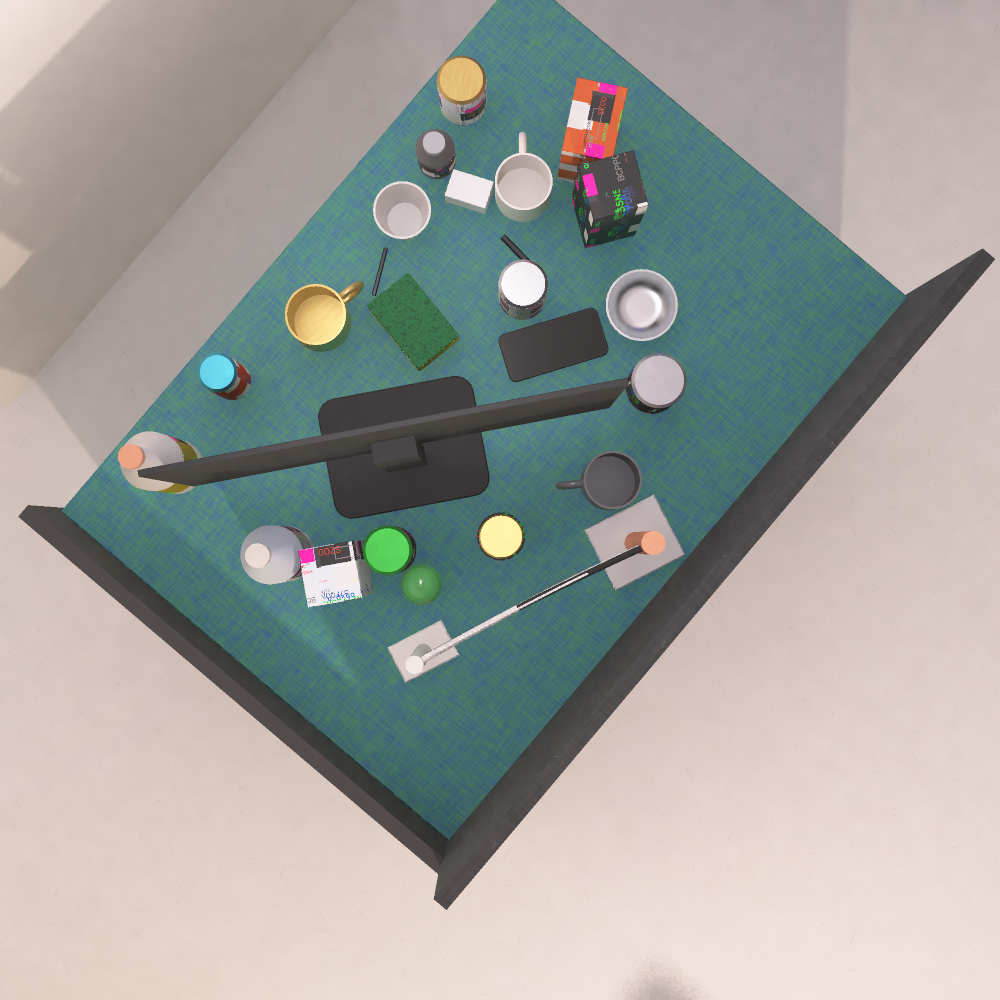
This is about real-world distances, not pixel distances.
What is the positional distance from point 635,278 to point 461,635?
573 mm

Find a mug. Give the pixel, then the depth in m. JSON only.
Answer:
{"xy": [523, 185], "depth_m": 2.395}

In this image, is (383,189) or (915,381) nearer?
(383,189)

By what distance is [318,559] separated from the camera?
7.147ft

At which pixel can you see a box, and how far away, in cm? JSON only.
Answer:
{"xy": [609, 199], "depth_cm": 217.9}

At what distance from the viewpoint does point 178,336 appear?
118.47 inches

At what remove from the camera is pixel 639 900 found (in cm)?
298.6

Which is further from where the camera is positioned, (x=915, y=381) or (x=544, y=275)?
(x=915, y=381)

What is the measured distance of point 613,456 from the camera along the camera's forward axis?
238.2 centimetres

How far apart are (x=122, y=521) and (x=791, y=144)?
4.533 ft

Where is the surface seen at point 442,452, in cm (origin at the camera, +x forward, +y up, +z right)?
(238.1, 6.6, -8.0)

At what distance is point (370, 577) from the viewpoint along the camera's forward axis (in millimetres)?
2371

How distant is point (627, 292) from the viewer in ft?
7.845

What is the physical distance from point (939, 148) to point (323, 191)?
1088 mm

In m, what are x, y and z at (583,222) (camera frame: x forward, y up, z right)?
(2.317, 0.375, 0.113)

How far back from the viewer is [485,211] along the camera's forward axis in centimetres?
238.2

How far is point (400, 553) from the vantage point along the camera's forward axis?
2.265 metres

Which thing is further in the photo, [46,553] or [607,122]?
[46,553]

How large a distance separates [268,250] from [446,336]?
768 mm
